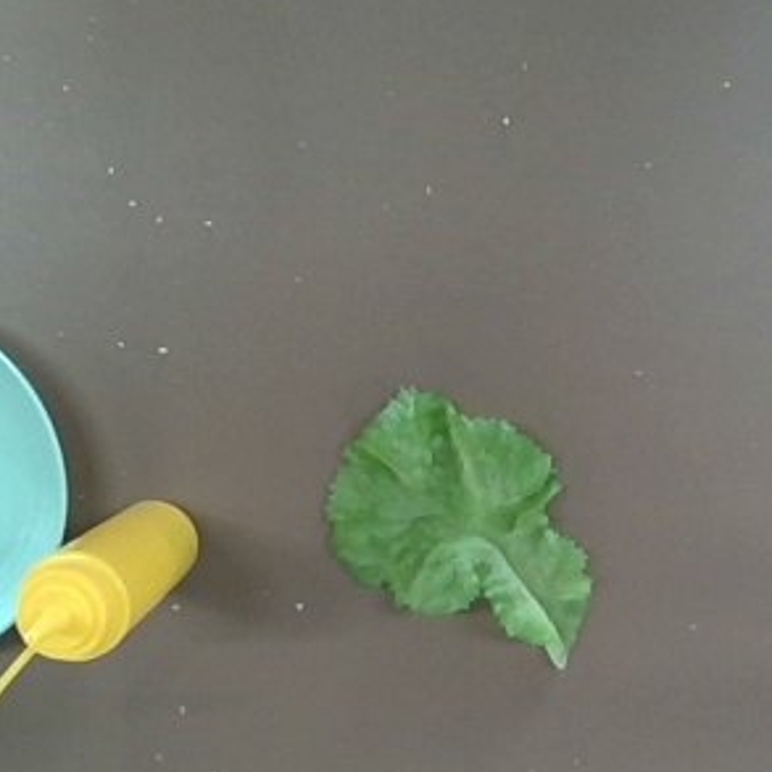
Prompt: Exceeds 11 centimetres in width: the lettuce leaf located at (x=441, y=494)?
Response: Yes

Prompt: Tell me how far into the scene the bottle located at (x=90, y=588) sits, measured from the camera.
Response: Roughly 41.6 centimetres

